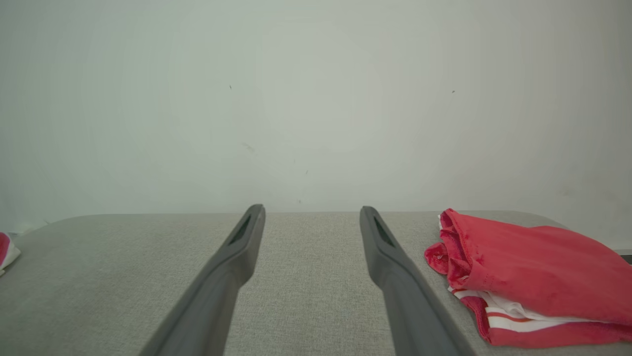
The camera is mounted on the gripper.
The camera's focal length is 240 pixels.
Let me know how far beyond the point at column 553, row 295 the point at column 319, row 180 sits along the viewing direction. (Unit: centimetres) Around 48.8 centimetres deeper.
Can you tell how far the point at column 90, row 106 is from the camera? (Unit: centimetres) The point at column 90, row 106 sits about 68.8 centimetres away.
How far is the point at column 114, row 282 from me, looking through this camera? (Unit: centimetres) I'd estimate 29.0 centimetres.
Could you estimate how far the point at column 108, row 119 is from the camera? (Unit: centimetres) Around 69.6 centimetres.
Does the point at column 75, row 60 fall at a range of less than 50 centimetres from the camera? No.
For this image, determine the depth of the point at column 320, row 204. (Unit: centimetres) About 71.8 centimetres.
